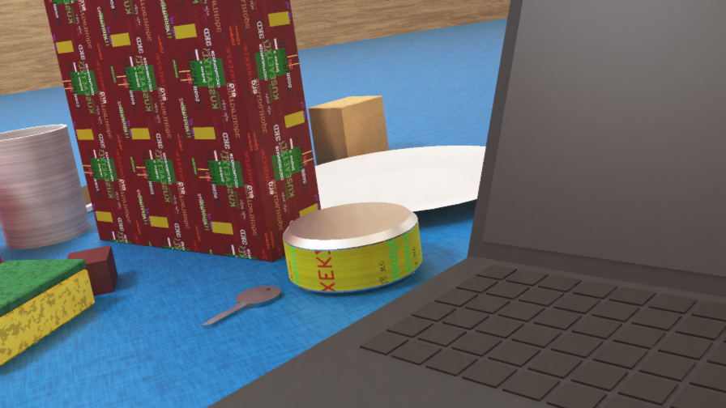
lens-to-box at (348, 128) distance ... 753 millimetres
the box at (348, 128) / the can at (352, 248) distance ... 353 millimetres
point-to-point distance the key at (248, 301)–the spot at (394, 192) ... 230 millimetres
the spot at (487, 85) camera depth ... 1271 millimetres
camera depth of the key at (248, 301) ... 431 millimetres
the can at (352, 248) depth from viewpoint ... 416 millimetres
